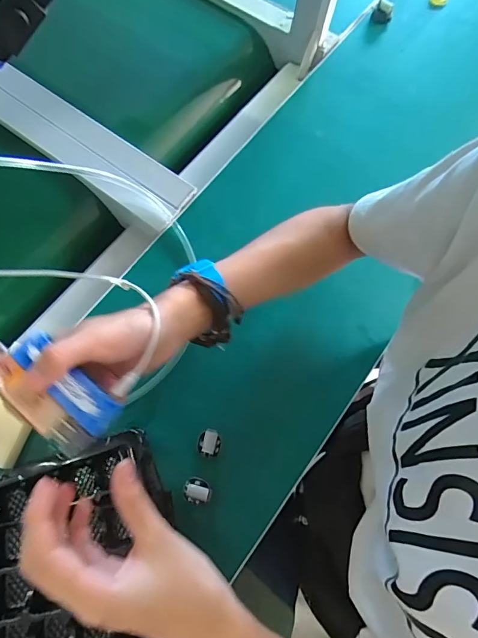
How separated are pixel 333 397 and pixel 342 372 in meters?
0.029

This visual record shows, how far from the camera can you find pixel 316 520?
0.436 m

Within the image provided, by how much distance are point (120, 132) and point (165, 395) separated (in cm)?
69.0

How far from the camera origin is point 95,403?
255mm

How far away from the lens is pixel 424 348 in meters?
0.356

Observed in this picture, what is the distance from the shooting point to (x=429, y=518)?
0.856 ft

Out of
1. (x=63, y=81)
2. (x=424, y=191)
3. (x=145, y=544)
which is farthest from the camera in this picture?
(x=63, y=81)

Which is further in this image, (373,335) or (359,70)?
(359,70)

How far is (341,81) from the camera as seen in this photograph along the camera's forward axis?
63.3 centimetres

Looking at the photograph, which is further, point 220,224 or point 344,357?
point 220,224

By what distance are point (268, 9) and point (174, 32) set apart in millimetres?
152

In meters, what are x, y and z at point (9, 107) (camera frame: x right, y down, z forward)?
(-0.319, -0.292, 0.550)

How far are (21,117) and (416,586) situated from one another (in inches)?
26.29

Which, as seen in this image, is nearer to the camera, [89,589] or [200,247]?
[89,589]

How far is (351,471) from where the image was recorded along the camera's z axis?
0.436 metres

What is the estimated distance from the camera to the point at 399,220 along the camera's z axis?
34.3 centimetres

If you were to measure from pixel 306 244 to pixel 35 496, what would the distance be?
0.990ft

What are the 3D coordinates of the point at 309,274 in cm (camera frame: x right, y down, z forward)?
(6.7, -4.2, 41.3)

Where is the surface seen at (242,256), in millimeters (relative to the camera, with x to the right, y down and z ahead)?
(1, -54, 362)

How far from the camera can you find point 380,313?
0.510 meters

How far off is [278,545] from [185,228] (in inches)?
15.65

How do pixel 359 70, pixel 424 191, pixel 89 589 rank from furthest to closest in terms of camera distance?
1. pixel 359 70
2. pixel 424 191
3. pixel 89 589

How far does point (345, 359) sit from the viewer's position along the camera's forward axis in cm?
46.8
